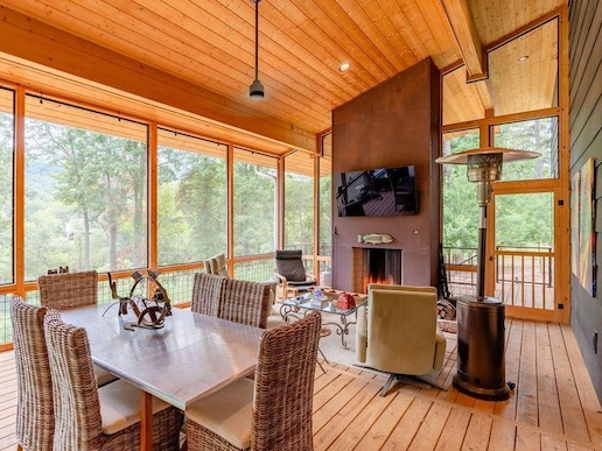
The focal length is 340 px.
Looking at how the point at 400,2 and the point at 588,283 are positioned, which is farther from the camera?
the point at 400,2

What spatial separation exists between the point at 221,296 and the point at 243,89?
3175mm

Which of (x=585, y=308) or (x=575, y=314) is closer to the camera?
(x=585, y=308)

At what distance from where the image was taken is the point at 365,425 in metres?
2.43

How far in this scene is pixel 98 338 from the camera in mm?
1965

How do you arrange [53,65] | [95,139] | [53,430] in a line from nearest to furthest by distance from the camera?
[53,430] < [53,65] < [95,139]

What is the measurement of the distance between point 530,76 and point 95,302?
702 cm

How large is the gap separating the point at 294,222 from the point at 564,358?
4660mm

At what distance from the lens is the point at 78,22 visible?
9.43 ft

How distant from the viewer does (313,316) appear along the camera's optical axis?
1575 mm

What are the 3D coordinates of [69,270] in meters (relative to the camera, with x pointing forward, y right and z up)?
(3.80, -2.75, -0.54)

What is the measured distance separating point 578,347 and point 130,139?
600 cm

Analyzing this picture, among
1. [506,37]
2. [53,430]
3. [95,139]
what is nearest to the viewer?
[53,430]

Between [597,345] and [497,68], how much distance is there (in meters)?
4.48

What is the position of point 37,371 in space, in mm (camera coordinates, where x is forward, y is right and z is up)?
(1675, -1381, -764)

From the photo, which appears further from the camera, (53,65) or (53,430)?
(53,65)

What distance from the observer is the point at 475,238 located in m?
5.49

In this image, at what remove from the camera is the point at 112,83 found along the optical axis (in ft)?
10.8

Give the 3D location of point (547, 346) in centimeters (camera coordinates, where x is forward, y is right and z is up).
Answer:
(410, 280, -138)

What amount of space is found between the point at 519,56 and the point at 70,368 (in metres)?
6.86

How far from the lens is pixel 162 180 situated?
4.84 m

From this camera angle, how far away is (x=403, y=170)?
5281 millimetres

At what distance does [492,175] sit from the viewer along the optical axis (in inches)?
111
